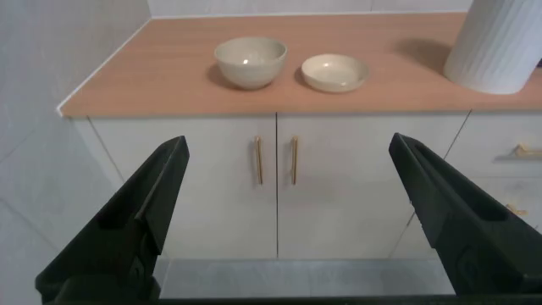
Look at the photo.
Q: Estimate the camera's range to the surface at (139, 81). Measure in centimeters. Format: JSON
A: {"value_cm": 59.4}
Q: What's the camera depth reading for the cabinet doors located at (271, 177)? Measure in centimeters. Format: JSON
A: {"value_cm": 68.1}
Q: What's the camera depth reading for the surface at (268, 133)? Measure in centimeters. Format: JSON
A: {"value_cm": 57.9}
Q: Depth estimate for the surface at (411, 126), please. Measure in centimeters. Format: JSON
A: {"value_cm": 57.3}
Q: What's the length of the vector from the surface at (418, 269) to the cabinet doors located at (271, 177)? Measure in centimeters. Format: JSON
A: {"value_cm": 77.5}
